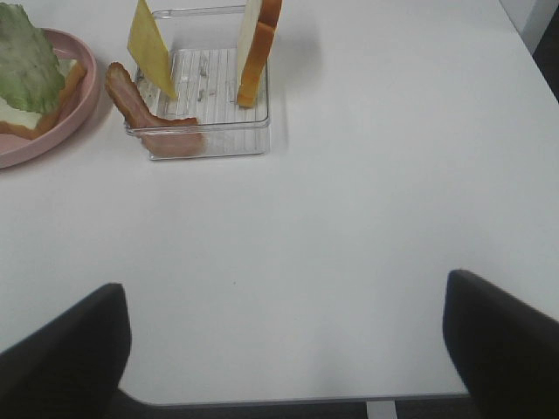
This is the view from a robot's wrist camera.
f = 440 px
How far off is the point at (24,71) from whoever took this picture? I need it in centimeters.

Estimated at 43.6 cm.

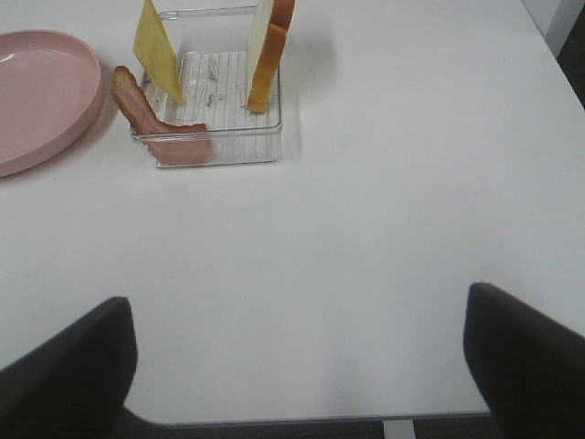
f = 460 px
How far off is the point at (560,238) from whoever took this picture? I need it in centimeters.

Estimated at 37.7 cm.

